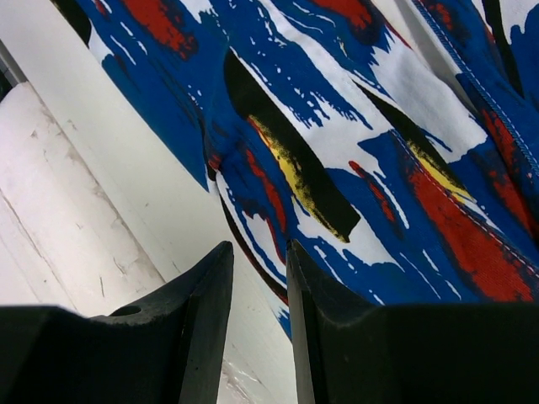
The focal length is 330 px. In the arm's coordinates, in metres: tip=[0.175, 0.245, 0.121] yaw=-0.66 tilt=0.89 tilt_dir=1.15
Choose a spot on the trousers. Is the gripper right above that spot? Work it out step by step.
Trousers: at (380, 151)
Spot straight below the gripper: (286, 235)
Error right in the picture: about 0.054 m
Error up in the picture: about 0.047 m
Picture right, in the arm's axes = (cos(yaw), sin(yaw)) = (cos(-0.66), sin(-0.66)) = (0.790, -0.613)
Picture up, in the arm's axes = (-sin(yaw), cos(yaw)) = (0.613, 0.790)
Move = error right * picture right + error up * picture up = 0.054 * (0.790, -0.613) + 0.047 * (0.613, 0.790) = (0.071, 0.004) m
Target = tip + move = (0.175, 0.245) + (0.071, 0.004) = (0.246, 0.249) m
Length of the move = sqrt(0.071^2 + 0.004^2) = 0.071 m
Lined up (within 0.02 m)? 0.071 >= 0.02, so no
